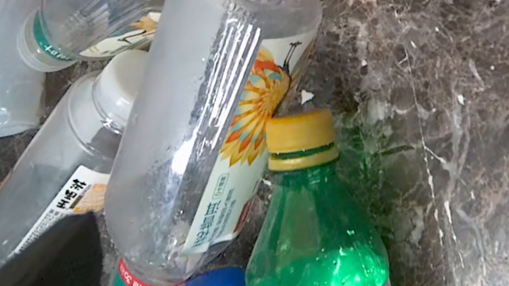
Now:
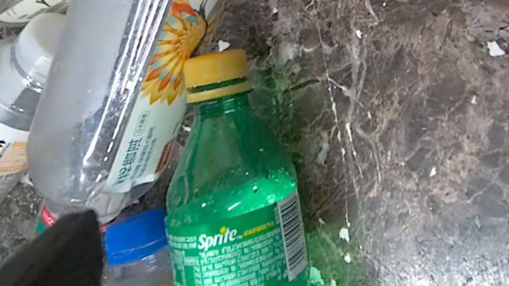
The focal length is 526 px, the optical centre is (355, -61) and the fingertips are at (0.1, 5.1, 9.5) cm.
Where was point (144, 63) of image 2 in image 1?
[224, 123]
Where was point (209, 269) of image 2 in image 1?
out of view
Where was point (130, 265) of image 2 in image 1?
out of view
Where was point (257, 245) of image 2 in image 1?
out of view
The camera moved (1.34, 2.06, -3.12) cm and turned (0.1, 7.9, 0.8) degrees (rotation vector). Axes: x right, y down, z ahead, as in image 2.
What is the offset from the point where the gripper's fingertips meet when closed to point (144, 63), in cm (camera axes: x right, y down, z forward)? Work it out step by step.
Same point in image 1: (224, 123)
Lens distortion: small
Without the rotation = (224, 123) rotated by (-0.1, -7.9, -0.8) degrees = (146, 135)
Disparity in y = 135 - 63 = 72 px
Pixels from centre = 135 - (-61) = 196 px
Depth = (focal length × move down - pixels from centre × move ahead) / disparity = (526 × 2.06 - 196 × (-3.12)) / 72 = (1083.56 - (-611.52)) / 72 = 1695.08 / 72 = 23.5 cm
Right of the camera ≈ -9.4 cm
Down from the camera ≈ 5.2 cm
Offset = (right, down, depth) - fingertips = (-9.4, 5.2, 23.5) - (0.1, 5.1, 9.5) = (-9.5, 0.1, 14.0) cm
If I closed now, would that point be between the fingertips? no
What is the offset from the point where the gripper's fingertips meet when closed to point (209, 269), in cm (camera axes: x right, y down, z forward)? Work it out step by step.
Same point in image 1: out of view, so can't triangulate
Depth by eye ≈ 21.8 cm
Right of the camera ≈ -6.1 cm
Down from the camera ≈ 12.7 cm
Offset = (right, down, depth) - fingertips = (-6.1, 12.7, 21.8) - (0.1, 5.1, 9.5) = (-6.2, 7.6, 12.3) cm
If I closed now, would that point be between the fingertips? no
